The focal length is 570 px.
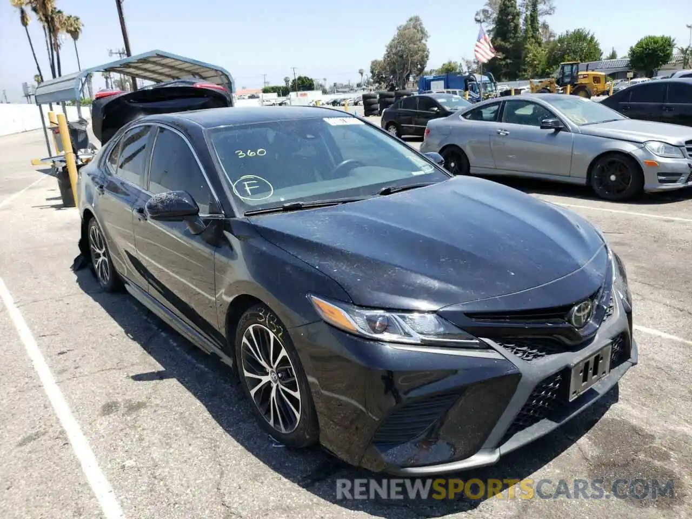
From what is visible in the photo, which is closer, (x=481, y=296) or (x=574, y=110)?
(x=481, y=296)

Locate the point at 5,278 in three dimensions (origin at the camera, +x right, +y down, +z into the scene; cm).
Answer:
(-366, 21, 611)

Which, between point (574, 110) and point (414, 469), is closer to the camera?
point (414, 469)

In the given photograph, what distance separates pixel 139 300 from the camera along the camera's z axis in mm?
4336

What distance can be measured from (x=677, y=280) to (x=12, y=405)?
5.10 metres

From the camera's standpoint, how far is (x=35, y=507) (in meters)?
2.56

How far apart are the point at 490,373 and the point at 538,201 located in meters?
1.60

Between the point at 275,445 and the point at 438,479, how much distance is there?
829 mm

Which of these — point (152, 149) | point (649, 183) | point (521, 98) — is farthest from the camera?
point (521, 98)

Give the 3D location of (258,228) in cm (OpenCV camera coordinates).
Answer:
(-44, -16, 287)

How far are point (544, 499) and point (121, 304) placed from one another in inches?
154

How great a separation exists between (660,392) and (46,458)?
10.9ft

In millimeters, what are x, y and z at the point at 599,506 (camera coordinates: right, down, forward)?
(1045, 1018, 2350)

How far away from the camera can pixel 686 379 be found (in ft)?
10.8

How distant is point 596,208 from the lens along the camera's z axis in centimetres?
763

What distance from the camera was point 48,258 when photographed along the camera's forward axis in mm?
6801

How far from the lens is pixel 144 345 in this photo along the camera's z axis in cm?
419

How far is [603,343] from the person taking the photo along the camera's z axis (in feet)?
8.06

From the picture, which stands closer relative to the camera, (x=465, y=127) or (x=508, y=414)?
(x=508, y=414)

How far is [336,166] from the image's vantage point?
3594 mm

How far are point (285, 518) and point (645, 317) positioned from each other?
3091mm

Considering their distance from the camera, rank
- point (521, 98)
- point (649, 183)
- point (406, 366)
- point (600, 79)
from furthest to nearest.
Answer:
point (600, 79) → point (521, 98) → point (649, 183) → point (406, 366)

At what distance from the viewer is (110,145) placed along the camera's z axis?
16.6ft
